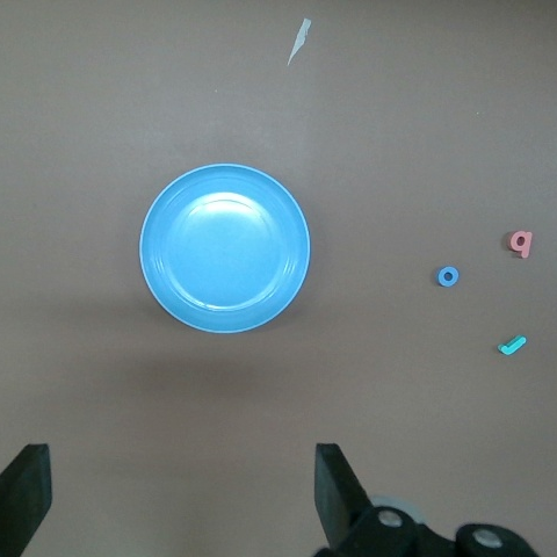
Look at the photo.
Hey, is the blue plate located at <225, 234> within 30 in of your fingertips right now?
yes

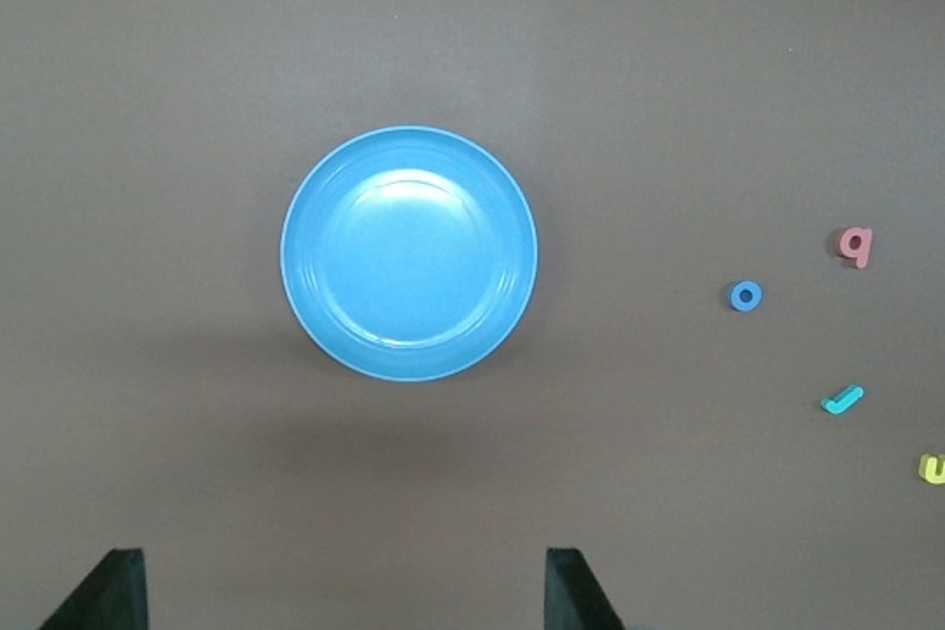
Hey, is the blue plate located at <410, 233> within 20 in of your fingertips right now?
yes

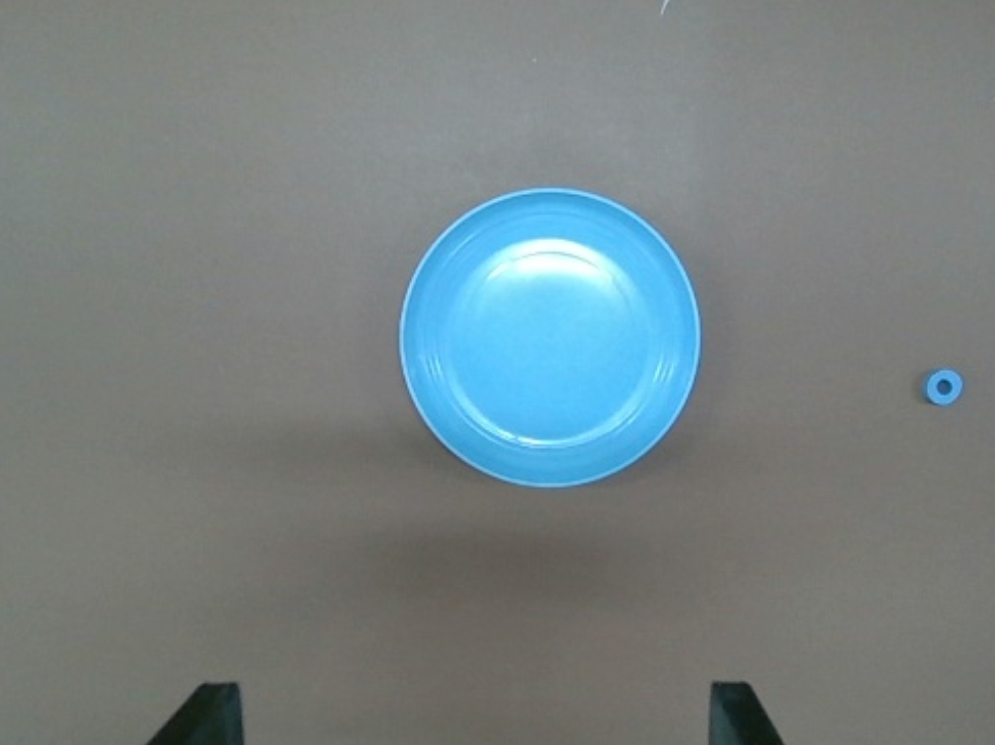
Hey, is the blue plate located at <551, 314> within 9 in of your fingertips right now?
no

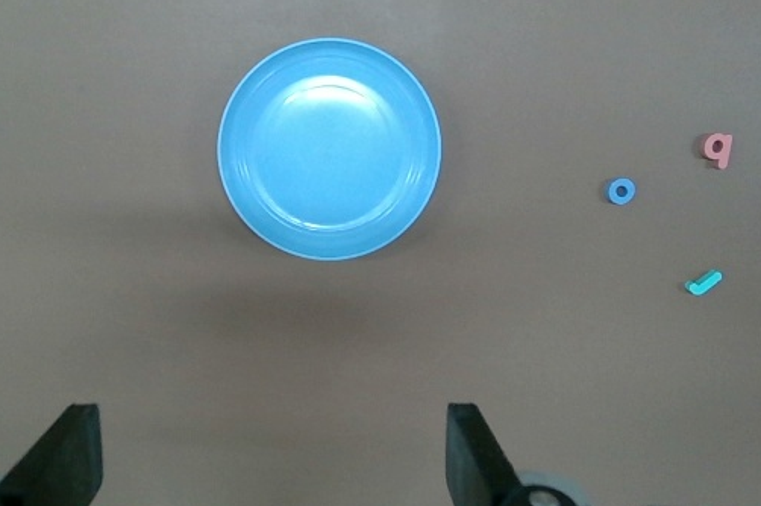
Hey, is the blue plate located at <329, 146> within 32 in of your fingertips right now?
yes

